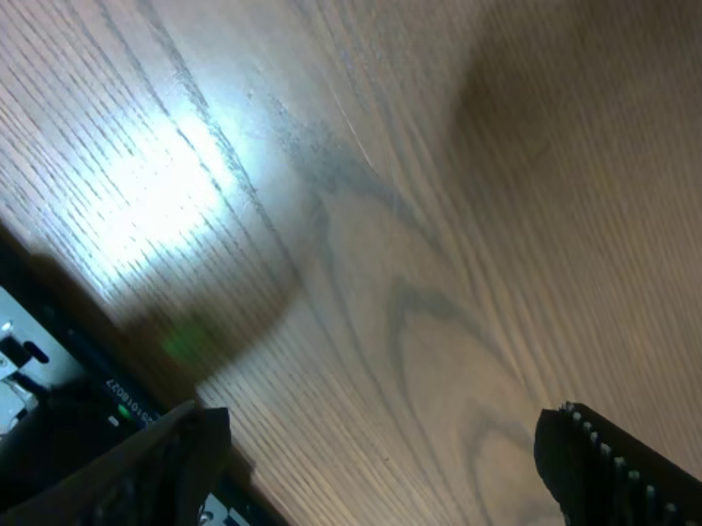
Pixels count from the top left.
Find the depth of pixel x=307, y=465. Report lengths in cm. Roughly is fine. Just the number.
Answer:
33
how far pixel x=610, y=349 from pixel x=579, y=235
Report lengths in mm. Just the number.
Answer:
85
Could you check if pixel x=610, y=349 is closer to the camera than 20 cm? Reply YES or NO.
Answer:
NO.
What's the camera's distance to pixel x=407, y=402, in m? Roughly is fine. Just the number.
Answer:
0.31
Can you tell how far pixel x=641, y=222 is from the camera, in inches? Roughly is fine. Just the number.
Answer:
10
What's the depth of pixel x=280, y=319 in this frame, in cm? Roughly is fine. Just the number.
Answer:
29
